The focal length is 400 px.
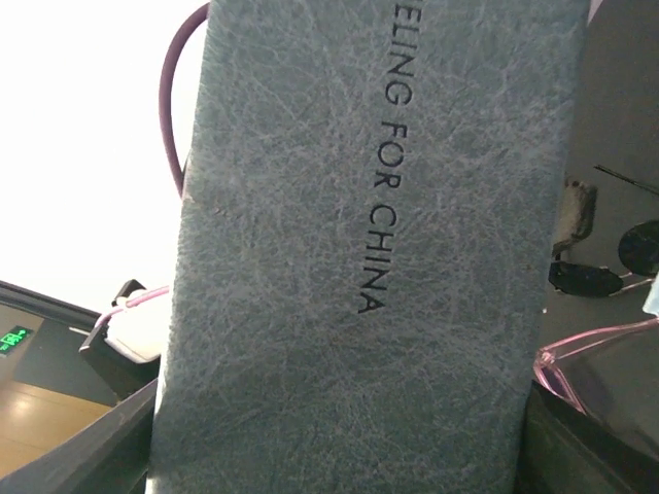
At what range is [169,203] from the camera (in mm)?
705

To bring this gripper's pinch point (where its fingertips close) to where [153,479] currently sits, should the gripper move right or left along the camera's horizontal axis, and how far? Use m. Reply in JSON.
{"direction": "left", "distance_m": 0.033}

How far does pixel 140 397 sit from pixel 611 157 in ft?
1.638

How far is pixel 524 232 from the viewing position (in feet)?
0.243

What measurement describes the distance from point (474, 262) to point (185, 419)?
5.9cm

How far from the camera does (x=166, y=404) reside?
0.071 m

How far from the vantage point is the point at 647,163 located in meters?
0.377

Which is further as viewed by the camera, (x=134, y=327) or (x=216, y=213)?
(x=134, y=327)

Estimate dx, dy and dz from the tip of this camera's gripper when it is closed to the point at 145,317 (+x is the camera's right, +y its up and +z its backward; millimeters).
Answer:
(-169, -31, -277)

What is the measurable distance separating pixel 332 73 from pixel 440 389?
0.061 meters

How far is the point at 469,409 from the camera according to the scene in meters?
0.073

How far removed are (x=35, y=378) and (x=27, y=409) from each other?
1.939 m

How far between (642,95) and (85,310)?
97.5 cm

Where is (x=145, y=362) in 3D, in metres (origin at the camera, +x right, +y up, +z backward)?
(-0.180, -0.115, -0.401)

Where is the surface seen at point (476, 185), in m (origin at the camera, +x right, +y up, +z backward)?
(0.028, 0.012, -0.074)

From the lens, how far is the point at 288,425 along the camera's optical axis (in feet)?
0.238

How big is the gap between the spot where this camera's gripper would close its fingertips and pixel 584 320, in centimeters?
37.2

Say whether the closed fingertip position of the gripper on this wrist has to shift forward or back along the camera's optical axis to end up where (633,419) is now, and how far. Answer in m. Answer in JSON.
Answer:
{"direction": "forward", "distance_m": 0.205}

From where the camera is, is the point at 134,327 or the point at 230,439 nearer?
the point at 230,439

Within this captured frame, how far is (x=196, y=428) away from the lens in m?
0.072

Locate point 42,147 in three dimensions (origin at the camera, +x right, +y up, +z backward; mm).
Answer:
(-467, 166, -658)

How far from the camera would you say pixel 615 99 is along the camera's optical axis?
0.453 m

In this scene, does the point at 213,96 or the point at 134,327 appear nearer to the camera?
the point at 213,96

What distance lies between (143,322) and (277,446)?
34.2 centimetres

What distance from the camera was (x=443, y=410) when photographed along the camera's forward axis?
0.241ft
